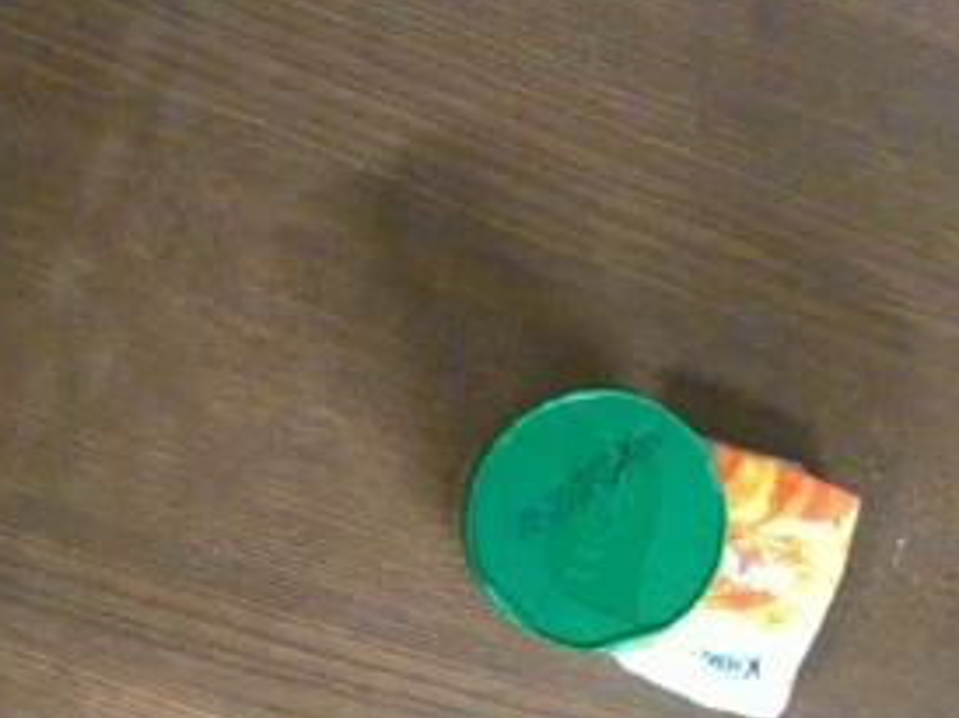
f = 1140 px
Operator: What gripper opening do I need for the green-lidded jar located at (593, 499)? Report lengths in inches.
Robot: 2.6
